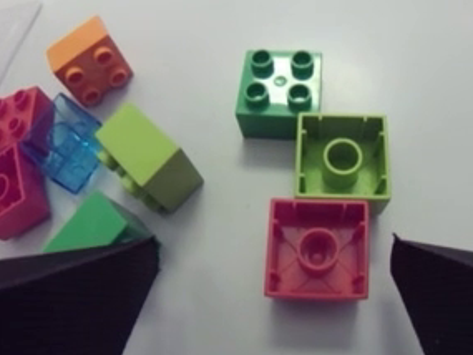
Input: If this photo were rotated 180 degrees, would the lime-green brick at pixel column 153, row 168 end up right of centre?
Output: yes
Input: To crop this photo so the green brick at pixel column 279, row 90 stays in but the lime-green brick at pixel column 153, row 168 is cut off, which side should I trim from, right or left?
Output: left
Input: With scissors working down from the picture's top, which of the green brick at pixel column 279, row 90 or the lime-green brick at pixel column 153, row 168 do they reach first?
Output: the green brick
